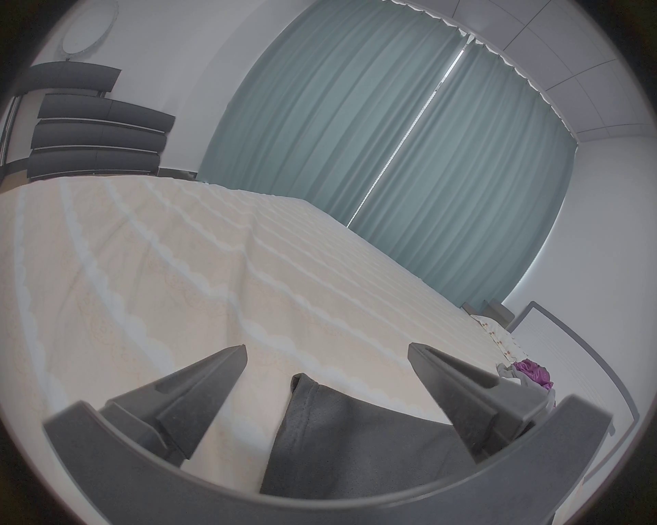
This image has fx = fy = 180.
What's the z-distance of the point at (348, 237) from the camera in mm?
~834 mm
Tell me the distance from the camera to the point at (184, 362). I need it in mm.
~87 mm
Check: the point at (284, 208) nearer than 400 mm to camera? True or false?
false
